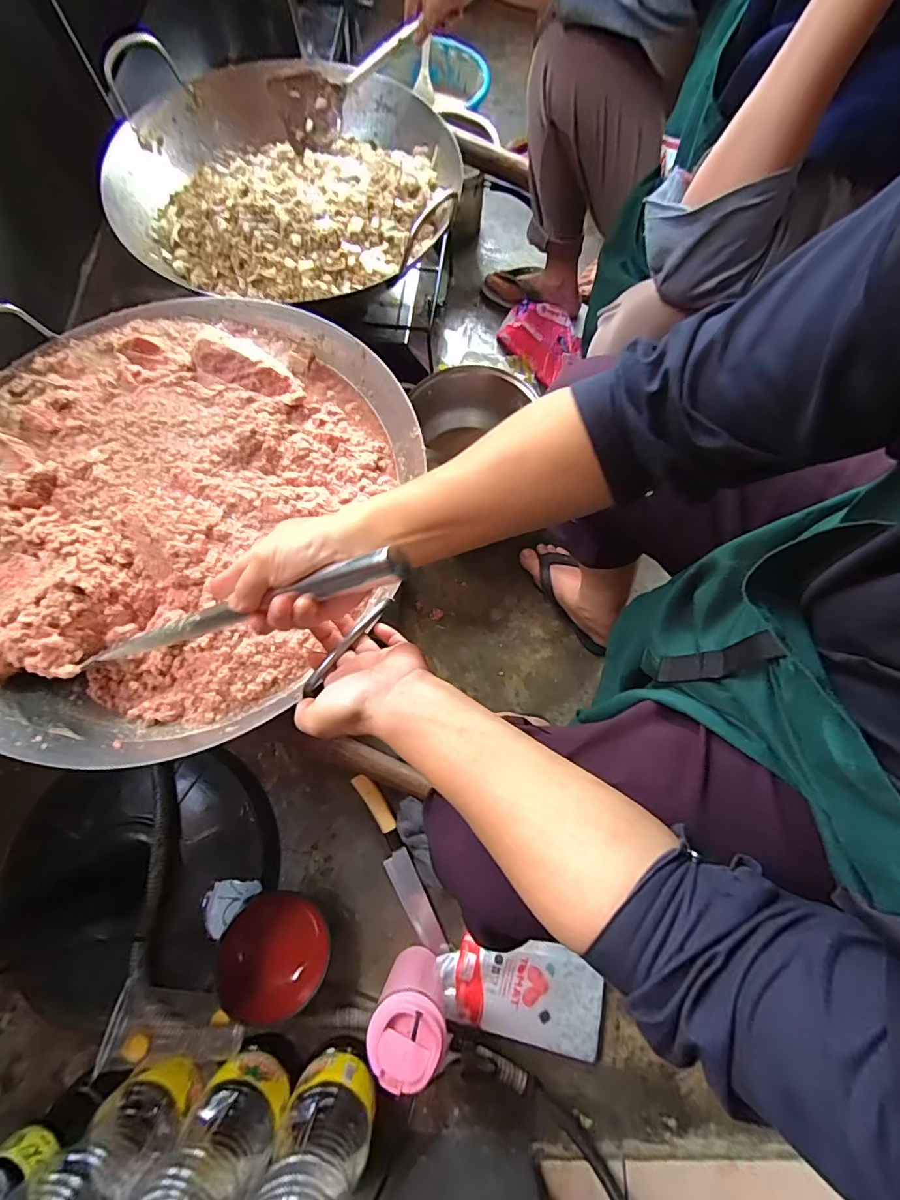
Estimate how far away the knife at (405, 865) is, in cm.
71.1
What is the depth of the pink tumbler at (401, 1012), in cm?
59.3
